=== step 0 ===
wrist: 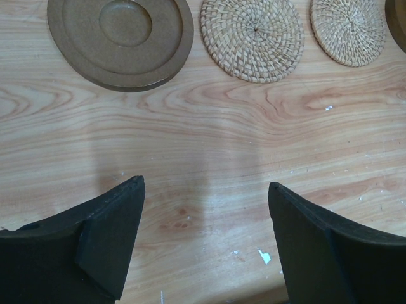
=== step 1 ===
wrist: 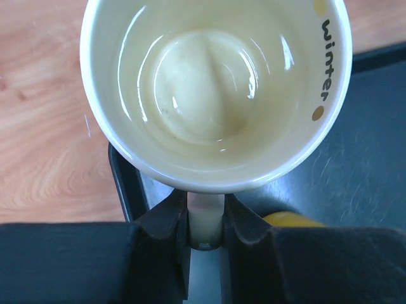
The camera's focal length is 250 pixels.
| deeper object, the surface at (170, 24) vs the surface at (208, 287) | The surface at (208, 287) |
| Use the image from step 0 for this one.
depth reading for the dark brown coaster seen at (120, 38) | 7.7 inches |
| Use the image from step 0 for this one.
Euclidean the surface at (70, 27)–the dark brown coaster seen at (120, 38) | 1.4 inches |
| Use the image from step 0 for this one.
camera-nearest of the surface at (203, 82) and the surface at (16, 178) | The surface at (16, 178) |
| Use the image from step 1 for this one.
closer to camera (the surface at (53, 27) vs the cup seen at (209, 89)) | The cup seen at (209, 89) |
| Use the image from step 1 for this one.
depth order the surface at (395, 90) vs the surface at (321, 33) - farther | The surface at (395, 90) |
